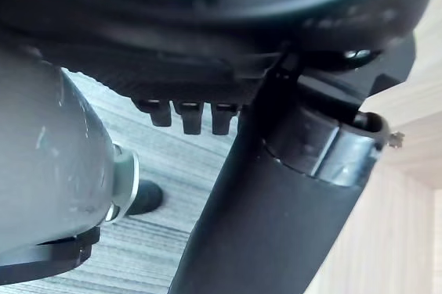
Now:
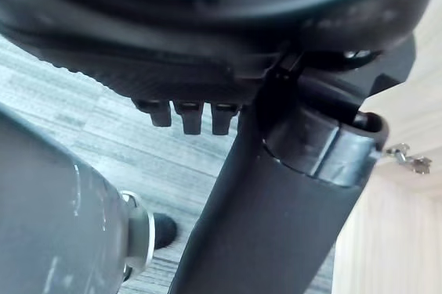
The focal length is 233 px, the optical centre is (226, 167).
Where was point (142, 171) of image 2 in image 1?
[128, 138]
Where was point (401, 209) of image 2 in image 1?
[375, 182]
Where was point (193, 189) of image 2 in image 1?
[179, 158]
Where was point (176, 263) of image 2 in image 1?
[162, 227]
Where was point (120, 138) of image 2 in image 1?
[105, 104]
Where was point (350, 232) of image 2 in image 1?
hidden
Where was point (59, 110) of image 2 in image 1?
hidden
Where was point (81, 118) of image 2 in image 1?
hidden
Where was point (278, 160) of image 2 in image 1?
on the gripper
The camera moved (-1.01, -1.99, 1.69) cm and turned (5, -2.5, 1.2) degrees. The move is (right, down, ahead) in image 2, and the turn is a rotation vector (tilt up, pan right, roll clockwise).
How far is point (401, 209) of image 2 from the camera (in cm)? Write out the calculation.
Same point in image 1: (375, 182)
Lens distortion: small
Corrected for the turn = (375, 182) rotated by (-5, 2.5, -1.2) degrees = (392, 200)
Disparity in x = 392 - 401 = -9 px, too small to triangulate
Estimated depth ~ 54.7 cm
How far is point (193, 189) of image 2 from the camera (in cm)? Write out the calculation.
Same point in image 1: (179, 158)
Lens distortion: small
Corrected for the turn = (179, 158) rotated by (-5, 2.5, -1.2) degrees = (190, 179)
Disparity in y = 179 - 189 = -10 px
Pixels from centre = 179 - 167 = 12 px
Depth = (focal length * move down - pixels from centre * move ahead) / disparity = (233 * (-1.99) - 12 * 1.69) / (-10) = (-463.67 - 20.28) / (-10) = -483.95 / (-10) = 48.4 cm
